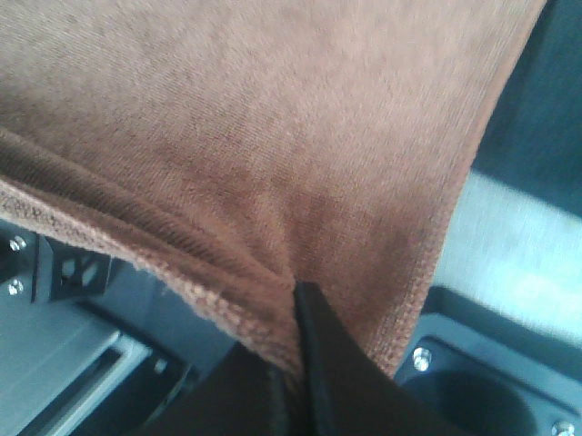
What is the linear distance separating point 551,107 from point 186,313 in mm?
268

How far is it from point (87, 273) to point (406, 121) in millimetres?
248

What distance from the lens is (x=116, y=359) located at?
35.2cm

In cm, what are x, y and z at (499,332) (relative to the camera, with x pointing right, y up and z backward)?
(10.3, -6.4, -22.6)

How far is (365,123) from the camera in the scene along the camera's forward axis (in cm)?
20.7

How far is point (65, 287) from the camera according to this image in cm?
30.9

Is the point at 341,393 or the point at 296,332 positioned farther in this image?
the point at 296,332

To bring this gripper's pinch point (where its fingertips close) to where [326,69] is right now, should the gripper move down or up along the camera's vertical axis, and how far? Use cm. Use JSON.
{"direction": "up", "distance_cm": 9.3}

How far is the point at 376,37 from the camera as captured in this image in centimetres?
20.7

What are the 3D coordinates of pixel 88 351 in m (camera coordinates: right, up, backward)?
(-0.151, -0.111, -0.343)

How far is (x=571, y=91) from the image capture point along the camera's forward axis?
191mm

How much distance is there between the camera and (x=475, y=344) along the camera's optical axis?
0.722ft

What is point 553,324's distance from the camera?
239 millimetres

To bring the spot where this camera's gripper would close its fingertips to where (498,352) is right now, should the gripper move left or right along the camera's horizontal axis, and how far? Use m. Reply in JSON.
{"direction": "right", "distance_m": 0.098}

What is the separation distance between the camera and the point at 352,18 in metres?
0.208

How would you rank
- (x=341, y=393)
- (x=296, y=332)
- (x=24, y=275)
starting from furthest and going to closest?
1. (x=24, y=275)
2. (x=296, y=332)
3. (x=341, y=393)

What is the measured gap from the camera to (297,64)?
0.698 ft

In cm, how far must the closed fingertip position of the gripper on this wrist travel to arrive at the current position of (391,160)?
10.5

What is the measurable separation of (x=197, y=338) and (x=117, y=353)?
0.213ft

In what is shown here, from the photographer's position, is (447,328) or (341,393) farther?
(447,328)

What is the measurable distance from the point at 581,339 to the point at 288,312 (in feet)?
0.682

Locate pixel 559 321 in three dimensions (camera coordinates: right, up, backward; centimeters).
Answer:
(13.8, -6.1, -23.7)

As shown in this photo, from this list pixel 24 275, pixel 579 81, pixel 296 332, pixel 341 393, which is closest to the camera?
pixel 341 393

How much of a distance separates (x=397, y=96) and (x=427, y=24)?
0.033 metres

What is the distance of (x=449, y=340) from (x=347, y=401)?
173mm

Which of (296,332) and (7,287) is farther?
(7,287)

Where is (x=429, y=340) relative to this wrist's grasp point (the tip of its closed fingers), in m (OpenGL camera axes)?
(0.068, -0.036, -0.104)
